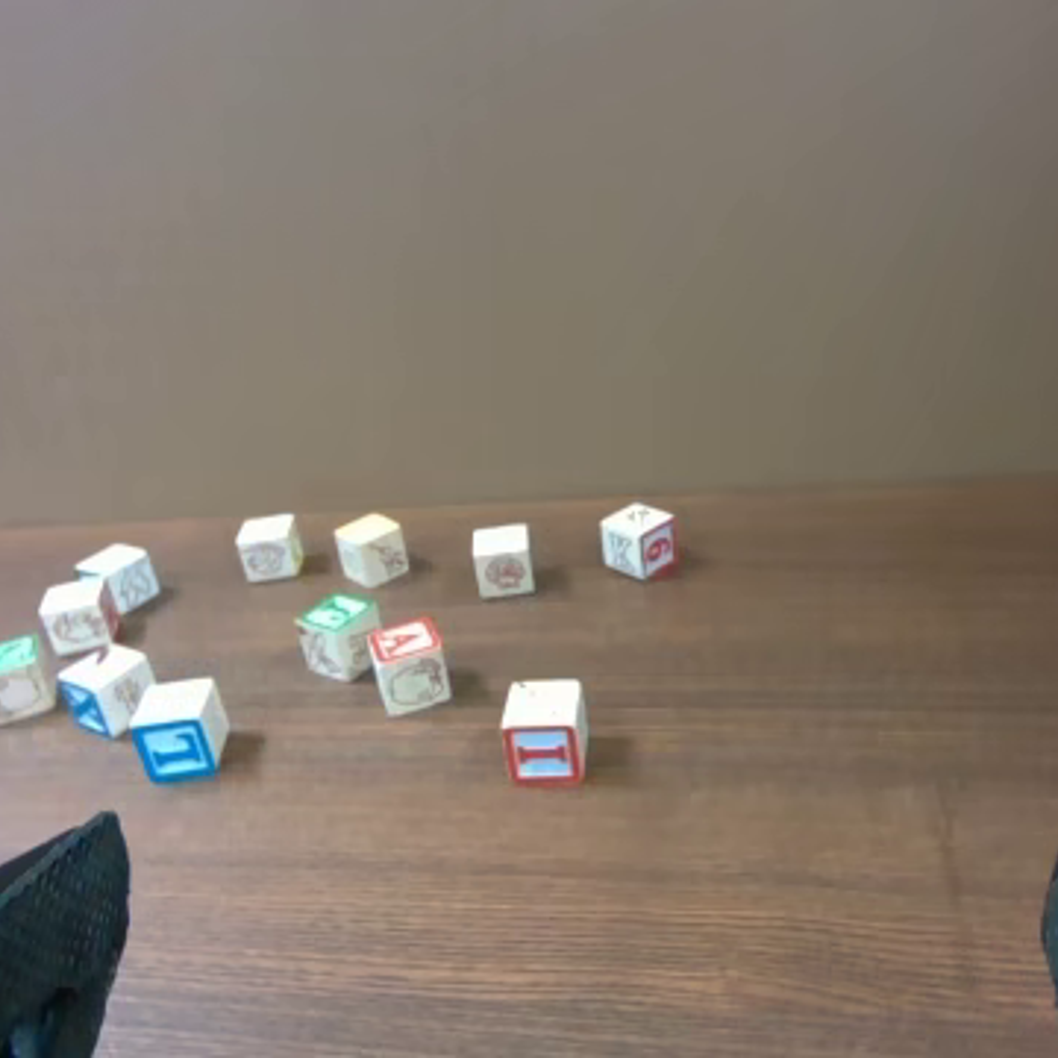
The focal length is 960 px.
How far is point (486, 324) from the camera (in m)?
0.596
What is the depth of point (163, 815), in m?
0.391
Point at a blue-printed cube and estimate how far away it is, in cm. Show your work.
Location: (110, 677)
Endpoints: (70, 712), (152, 671)
Apparent size = sqrt((152 - 70)^2 + (712 - 671)^2) = 92 px
Physical size ≈ 4.1 cm
Distance from the camera = focal length * physical size / apparent size = 960 * 4.1 / 92 = 42.8 cm
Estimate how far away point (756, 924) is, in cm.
31.1
